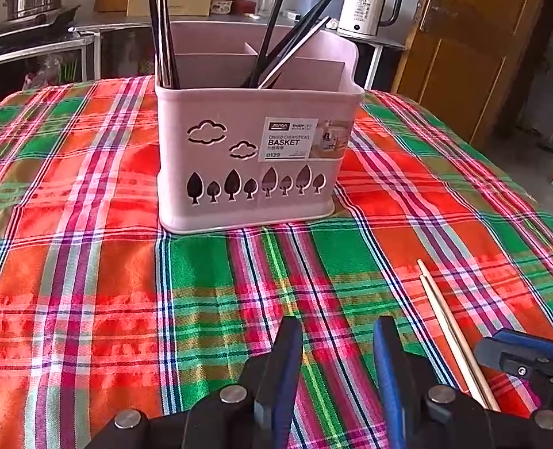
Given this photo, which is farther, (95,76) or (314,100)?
(95,76)

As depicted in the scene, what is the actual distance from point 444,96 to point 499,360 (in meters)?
1.541

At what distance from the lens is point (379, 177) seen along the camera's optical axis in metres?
0.360

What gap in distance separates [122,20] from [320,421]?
1224 millimetres

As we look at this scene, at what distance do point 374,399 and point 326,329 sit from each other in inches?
2.05

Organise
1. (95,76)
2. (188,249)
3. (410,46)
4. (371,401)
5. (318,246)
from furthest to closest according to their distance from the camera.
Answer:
(410,46) → (95,76) → (318,246) → (188,249) → (371,401)

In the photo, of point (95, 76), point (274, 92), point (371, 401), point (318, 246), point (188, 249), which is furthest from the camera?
point (95, 76)

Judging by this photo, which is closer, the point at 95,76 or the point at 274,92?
the point at 274,92

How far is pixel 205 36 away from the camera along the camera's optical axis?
256mm

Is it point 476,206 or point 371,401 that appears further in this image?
point 476,206

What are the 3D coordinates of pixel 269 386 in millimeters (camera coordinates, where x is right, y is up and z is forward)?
(-3, -41, 83)

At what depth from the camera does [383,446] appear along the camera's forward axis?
152 mm

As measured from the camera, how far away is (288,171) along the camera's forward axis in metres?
0.261

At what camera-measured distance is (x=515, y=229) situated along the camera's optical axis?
0.319 meters

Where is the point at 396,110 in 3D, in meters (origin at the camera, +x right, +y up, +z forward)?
(0.196, 0.196, 0.550)

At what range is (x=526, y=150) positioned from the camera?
2.742m

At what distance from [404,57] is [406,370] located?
1.414 metres

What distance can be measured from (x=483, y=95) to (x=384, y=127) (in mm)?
1435

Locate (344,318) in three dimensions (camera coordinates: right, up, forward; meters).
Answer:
(0.042, -0.060, 0.216)

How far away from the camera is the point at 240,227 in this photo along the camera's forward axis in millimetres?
274

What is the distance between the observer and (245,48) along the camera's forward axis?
271 mm

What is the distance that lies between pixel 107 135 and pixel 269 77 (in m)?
0.238

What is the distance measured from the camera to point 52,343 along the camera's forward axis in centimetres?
17.0
